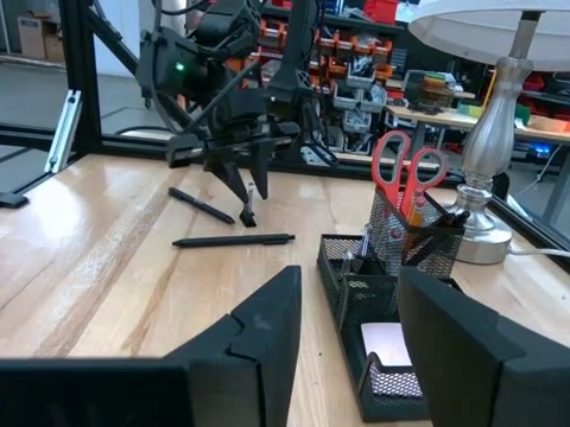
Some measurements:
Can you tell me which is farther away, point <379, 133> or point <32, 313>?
point <379, 133>
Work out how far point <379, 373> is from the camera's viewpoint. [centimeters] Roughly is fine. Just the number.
27
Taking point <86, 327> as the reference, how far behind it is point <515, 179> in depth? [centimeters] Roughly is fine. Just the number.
321
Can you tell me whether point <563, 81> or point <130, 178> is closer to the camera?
point <130, 178>
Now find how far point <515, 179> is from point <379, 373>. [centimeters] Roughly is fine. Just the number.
393
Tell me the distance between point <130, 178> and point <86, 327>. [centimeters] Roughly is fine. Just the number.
35
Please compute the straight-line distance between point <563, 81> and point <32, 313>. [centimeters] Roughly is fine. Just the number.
435
